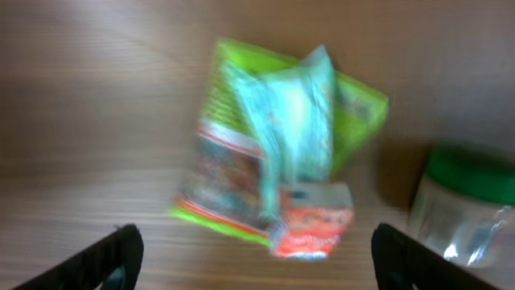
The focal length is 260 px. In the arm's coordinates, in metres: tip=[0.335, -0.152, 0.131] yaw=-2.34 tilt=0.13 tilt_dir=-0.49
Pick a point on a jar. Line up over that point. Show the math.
Jar: pixel (462, 217)
Spot straight below the gripper: (262, 149)
Error right in the image ≈ 0.148 m
Error up in the image ≈ -0.046 m
Image right, in the arm's axes = (cos(yaw), sin(yaw)) = (cos(-2.34), sin(-2.34)) = (-0.696, -0.718)
Image up, in the arm's axes = (-sin(yaw), cos(yaw)) = (0.718, -0.696)
Move = error right * image right + error up * image up = 0.148 * (-0.696, -0.718) + (-0.046) * (0.718, -0.696) = (-0.136, -0.074) m
Goal = tip + move = (0.335, -0.152) + (-0.136, -0.074) = (0.199, -0.226) m
Length of the move = sqrt((-0.136)^2 + (-0.074)^2) = 0.155 m
Lined up to begin with (within 0.02 m)? 0.155 >= 0.02, so no
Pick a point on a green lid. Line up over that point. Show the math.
Green lid: pixel (471, 169)
Spot straight below the gripper: (262, 149)
Error right in the image ≈ 0.157 m
Error up in the image ≈ -0.016 m
Image right, in the arm's axes = (cos(yaw), sin(yaw)) = (cos(-2.34), sin(-2.34)) = (-0.696, -0.718)
Image up, in the arm's axes = (-sin(yaw), cos(yaw)) = (0.718, -0.696)
Move = error right * image right + error up * image up = 0.157 * (-0.696, -0.718) + (-0.016) * (0.718, -0.696) = (-0.121, -0.102) m
Goal = tip + move = (0.335, -0.152) + (-0.121, -0.102) = (0.214, -0.254) m
Length of the move = sqrt((-0.121)^2 + (-0.102)^2) = 0.158 m
Lined up to begin with (within 0.02 m)? 0.158 >= 0.02, so no
